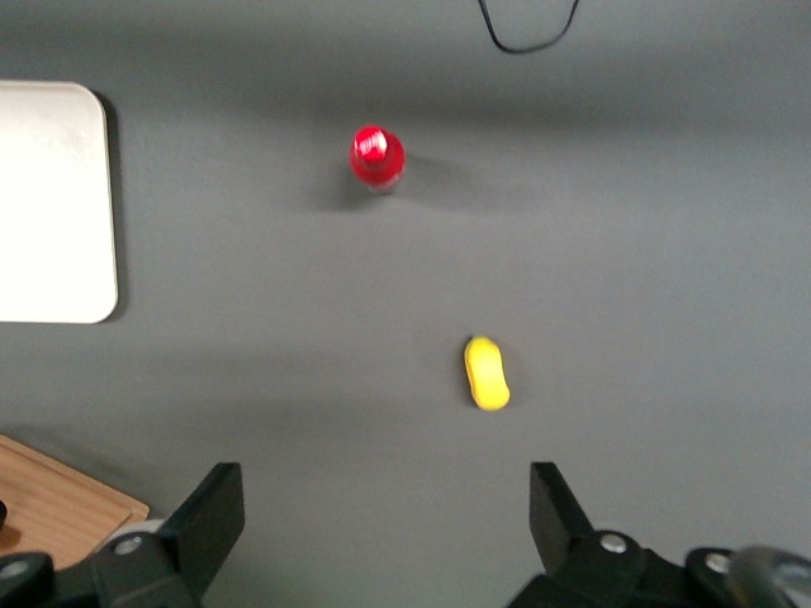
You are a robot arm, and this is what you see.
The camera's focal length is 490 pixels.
Q: Horizontally speaking, is the coke bottle at pixel (376, 156) right of the tool tip?
[A] No [B] Yes
A: [A] No
Q: How much up or down, in tool terms, separates the jaws' aim from the coke bottle at pixel (376, 156)?
[A] up by 13.9cm [B] down by 13.9cm
A: [A] up by 13.9cm
Q: How far is the lemon at pixel (487, 374) laterally from where the fingertips are?
[A] left by 9.1cm [B] right by 9.1cm
A: [B] right by 9.1cm
Q: Along the gripper's pointing direction, would the coke bottle at pixel (376, 156) lie beyond a 60cm advance?
[A] Yes [B] No
A: [B] No
